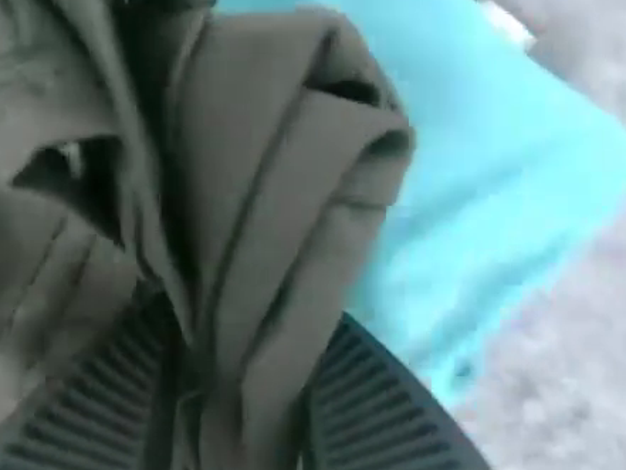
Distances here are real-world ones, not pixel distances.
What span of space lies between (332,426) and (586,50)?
16.4 centimetres

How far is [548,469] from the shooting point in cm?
22.2

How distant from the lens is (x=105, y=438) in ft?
0.290

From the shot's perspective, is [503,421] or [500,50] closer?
[500,50]

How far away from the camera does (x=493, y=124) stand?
0.172 metres

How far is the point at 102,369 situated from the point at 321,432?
3.5 cm

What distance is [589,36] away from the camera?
20.5 cm

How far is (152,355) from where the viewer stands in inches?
4.13

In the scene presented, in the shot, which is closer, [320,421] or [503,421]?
[320,421]

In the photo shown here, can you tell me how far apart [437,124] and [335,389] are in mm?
91

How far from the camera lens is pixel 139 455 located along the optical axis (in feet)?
0.289

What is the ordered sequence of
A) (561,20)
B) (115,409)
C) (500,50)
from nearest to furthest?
(115,409) < (500,50) < (561,20)

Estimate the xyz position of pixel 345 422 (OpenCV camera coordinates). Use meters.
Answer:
(0.005, 0.027, 0.095)

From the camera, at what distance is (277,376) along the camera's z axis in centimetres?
10.3

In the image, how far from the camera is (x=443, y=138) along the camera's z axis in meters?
0.170

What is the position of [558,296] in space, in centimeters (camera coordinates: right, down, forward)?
(8.0, 2.0, 21.6)

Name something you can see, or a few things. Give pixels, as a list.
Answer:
- turquoise shirt (486, 181)
- bunched olive shirt (33, 138)
